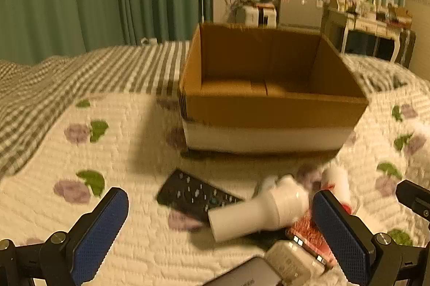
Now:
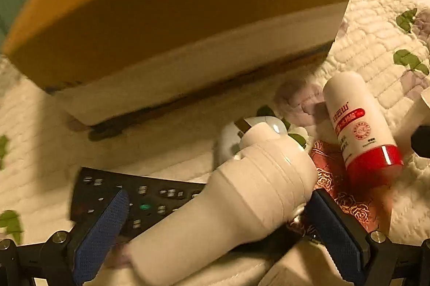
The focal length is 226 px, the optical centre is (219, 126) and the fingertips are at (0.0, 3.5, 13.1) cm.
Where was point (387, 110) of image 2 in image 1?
[361, 196]
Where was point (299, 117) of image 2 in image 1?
[307, 185]
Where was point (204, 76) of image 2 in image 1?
[266, 147]
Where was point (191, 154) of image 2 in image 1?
[242, 185]
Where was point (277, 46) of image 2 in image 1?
[307, 143]
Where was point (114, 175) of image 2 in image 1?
[196, 180]
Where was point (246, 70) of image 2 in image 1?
[287, 151]
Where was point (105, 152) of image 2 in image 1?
[189, 166]
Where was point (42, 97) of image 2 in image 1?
[147, 112]
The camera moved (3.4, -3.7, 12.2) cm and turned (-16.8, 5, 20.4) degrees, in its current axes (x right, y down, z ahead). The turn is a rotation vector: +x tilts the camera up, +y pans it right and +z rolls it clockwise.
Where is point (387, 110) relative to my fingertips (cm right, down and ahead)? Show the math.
Match in image 1: (361, 196)
Lens distortion: too large to triangulate
Depth by eye ≈ 14.4 cm
Right of the camera ≈ 13.6 cm
Down from the camera ≈ -1.3 cm
From the fingertips = (right, down, depth) - fingertips = (13.6, -1.3, 14.4) - (0.0, 3.5, 13.1) = (13.6, -4.8, 1.3) cm
Between the fingers? no
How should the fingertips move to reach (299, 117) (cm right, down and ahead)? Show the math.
Match in image 1: (307, 185)
Lens distortion: too large to triangulate
Depth by eye ≈ 16.1 cm
Right of the camera ≈ 6.0 cm
Down from the camera ≈ -0.7 cm
From the fingertips = (right, down, depth) - fingertips = (6.0, -0.7, 16.1) - (0.0, 3.5, 13.1) = (6.0, -4.2, 3.0) cm
Between the fingers? no
